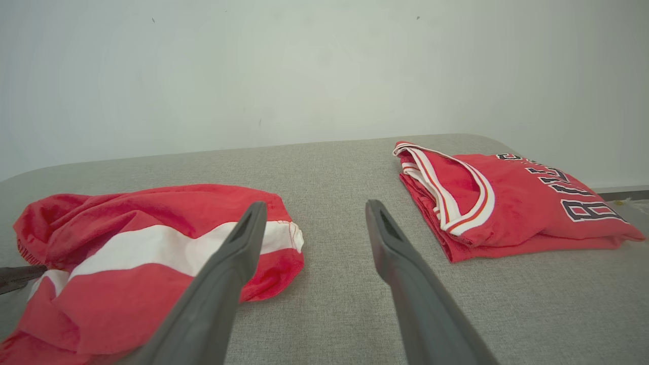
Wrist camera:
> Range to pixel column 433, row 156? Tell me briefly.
The depth is 31.5 centimetres.
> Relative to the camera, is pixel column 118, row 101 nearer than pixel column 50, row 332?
No
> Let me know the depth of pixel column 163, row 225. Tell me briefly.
It's about 21.8 centimetres away.
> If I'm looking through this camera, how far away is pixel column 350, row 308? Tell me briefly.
About 20.0 centimetres.
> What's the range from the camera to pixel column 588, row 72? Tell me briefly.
About 58.5 centimetres.
